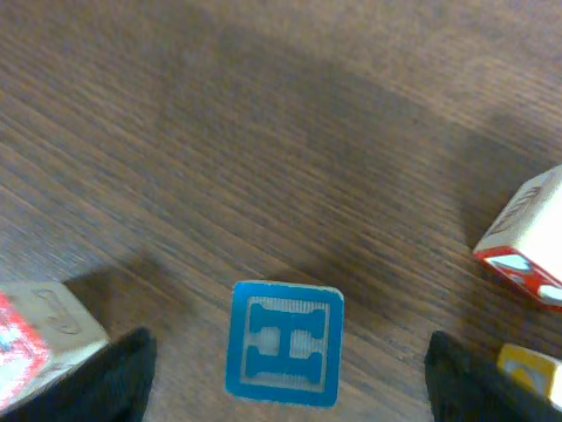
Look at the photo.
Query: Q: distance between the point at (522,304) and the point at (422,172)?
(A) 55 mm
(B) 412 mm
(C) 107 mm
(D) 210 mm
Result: A
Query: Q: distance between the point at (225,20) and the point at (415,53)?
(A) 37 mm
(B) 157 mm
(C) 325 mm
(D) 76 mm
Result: D
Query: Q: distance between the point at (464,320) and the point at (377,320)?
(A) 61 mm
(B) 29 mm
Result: B
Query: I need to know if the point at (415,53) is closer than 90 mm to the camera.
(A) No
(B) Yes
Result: A
